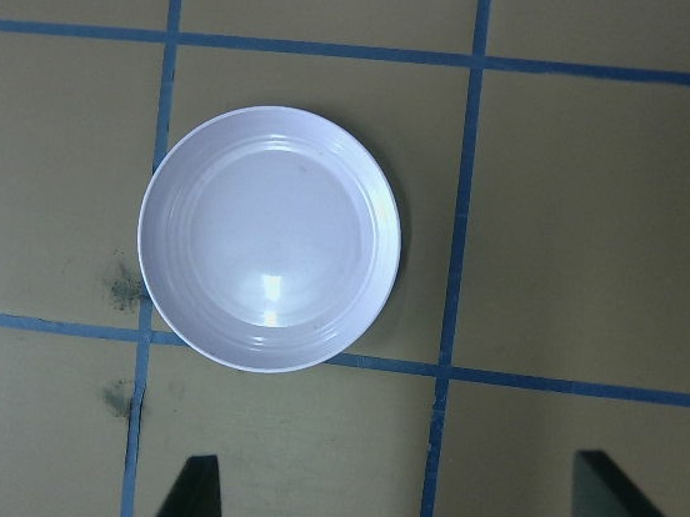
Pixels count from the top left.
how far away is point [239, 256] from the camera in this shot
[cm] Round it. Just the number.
46
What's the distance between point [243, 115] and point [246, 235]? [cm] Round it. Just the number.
9
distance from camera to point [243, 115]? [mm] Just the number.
434
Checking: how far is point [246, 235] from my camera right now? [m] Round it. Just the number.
0.46
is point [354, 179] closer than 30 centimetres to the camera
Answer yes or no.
no
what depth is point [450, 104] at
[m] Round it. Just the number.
0.44
